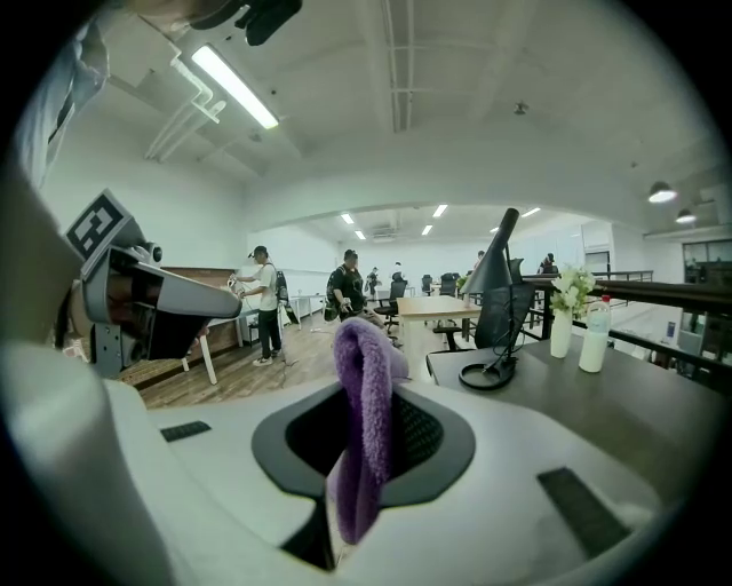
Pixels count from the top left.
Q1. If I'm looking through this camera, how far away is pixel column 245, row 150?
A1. 1.88 m

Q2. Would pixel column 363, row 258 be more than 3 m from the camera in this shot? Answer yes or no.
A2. yes

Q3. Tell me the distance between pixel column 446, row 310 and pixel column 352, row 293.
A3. 1.13 m

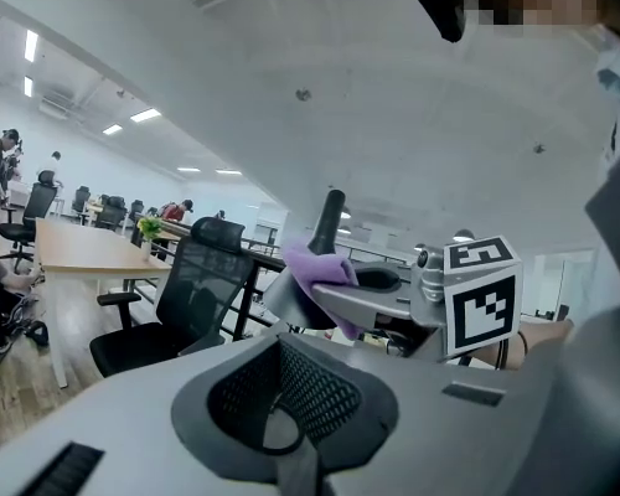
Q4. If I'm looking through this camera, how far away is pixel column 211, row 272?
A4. 0.90 m

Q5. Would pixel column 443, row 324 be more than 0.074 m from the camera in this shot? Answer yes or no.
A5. yes

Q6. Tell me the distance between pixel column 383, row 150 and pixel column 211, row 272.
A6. 3.59 m

